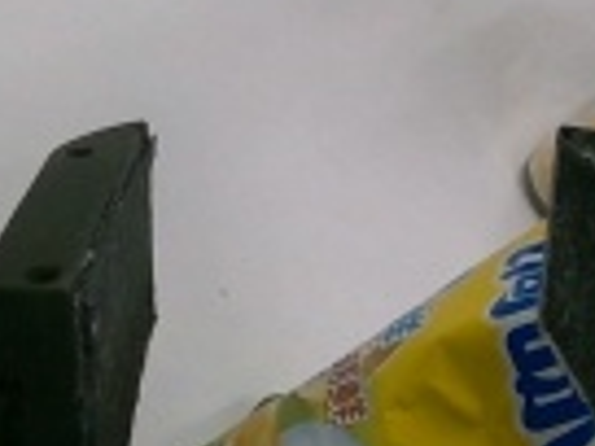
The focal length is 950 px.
Can you measure the point at 435,391 to the point at 28,395, in m? Leave out the unit.
0.093
Estimate the distance between the camera and the point at 492,282. Report lengths in m. Leave out the unit.
0.161
Calculate the distance from the point at 286,41 to the point at 575,317. Report lengths in m. Leave out the unit.
0.238
